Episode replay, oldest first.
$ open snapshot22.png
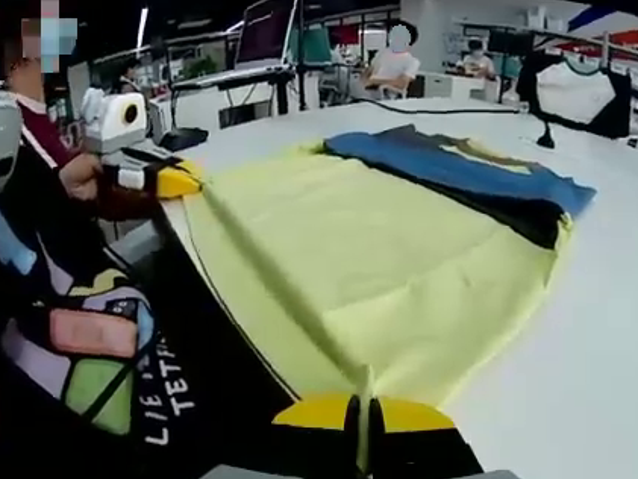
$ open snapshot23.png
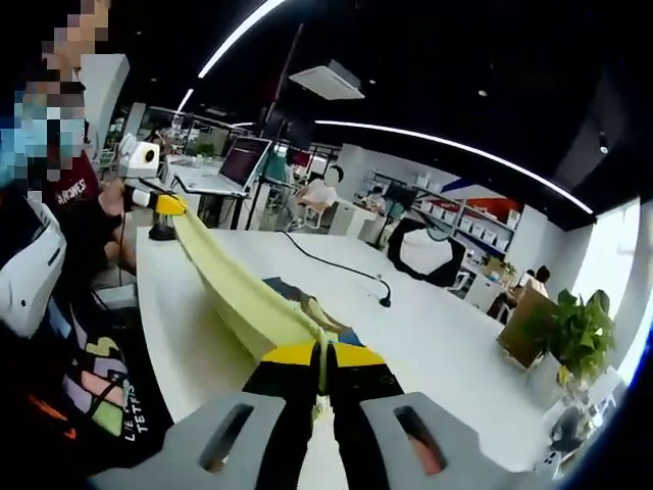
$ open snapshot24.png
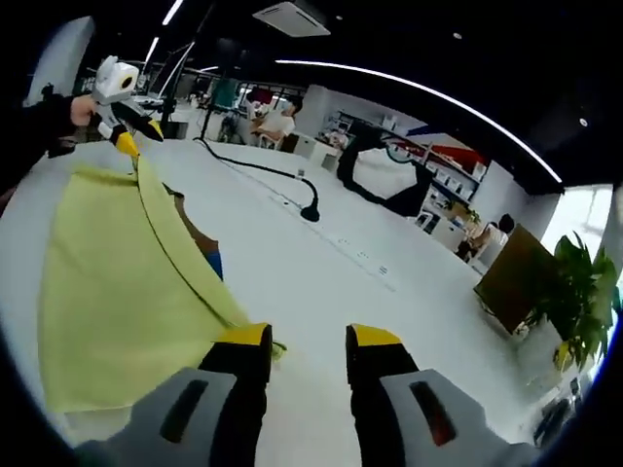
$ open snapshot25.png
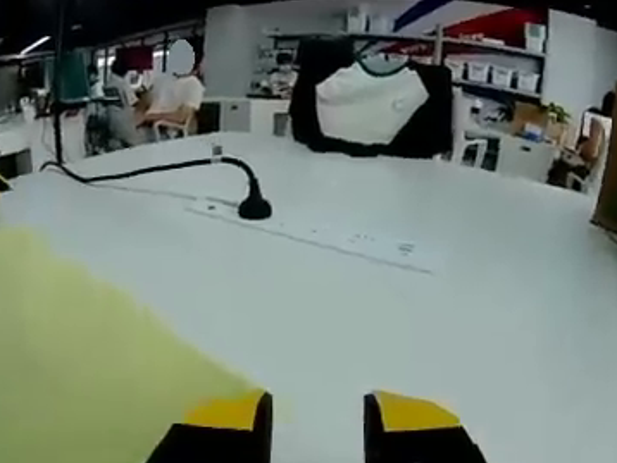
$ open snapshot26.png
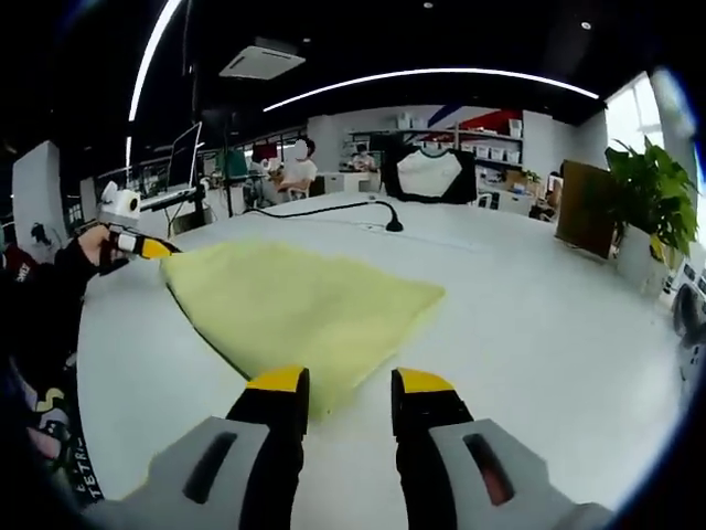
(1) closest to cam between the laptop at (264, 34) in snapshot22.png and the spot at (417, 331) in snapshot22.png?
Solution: The spot at (417, 331) in snapshot22.png.
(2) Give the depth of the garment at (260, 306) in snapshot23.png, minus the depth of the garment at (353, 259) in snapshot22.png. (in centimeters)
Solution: -6.3 cm.
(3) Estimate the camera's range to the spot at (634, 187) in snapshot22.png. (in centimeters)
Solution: 32.1 cm.
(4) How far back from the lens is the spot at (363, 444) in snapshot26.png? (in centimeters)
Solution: 10.6 cm.
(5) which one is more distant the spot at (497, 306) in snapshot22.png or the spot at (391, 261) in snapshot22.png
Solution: The spot at (391, 261) in snapshot22.png.
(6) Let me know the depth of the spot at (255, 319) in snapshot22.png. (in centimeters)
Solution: 17.3 cm.
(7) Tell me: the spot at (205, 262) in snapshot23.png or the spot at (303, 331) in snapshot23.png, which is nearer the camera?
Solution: The spot at (303, 331) in snapshot23.png.
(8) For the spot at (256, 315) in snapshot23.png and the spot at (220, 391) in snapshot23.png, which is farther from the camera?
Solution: The spot at (220, 391) in snapshot23.png.
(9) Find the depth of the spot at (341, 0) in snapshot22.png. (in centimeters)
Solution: 180.1 cm.
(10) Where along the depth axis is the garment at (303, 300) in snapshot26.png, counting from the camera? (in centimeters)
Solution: 24.6 cm.
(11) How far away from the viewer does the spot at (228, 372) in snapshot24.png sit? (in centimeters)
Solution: 6.4 cm.
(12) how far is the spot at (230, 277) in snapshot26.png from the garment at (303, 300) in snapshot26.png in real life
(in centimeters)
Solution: 12.4 cm.
